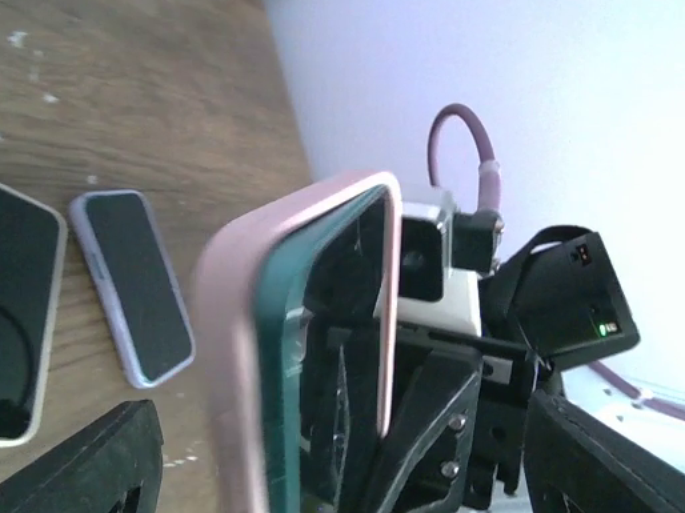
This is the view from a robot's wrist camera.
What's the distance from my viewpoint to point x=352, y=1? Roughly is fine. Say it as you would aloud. Eighty-five centimetres
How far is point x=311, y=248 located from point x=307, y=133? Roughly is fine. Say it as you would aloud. Eighty-three centimetres
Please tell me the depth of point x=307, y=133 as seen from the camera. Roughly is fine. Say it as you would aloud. Eighty-nine centimetres
